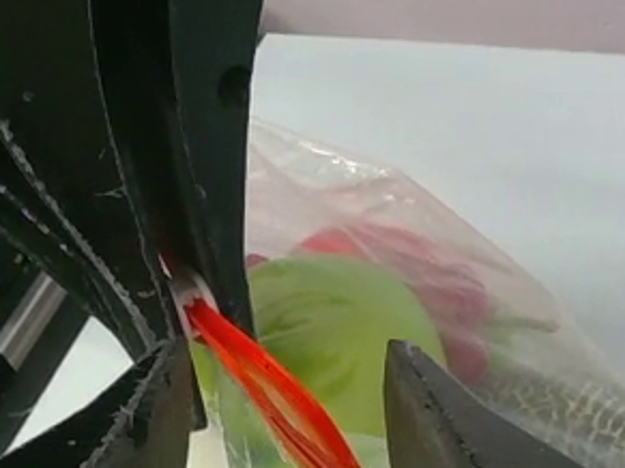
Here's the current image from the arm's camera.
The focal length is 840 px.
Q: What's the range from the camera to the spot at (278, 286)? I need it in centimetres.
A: 22.6
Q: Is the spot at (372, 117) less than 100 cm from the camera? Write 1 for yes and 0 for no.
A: 1
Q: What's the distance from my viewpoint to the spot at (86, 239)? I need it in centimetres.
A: 16.1
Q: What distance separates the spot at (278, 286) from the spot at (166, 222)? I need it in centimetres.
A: 5.0
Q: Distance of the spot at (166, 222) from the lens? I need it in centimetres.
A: 18.4
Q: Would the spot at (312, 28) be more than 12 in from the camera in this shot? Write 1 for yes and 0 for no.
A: 1
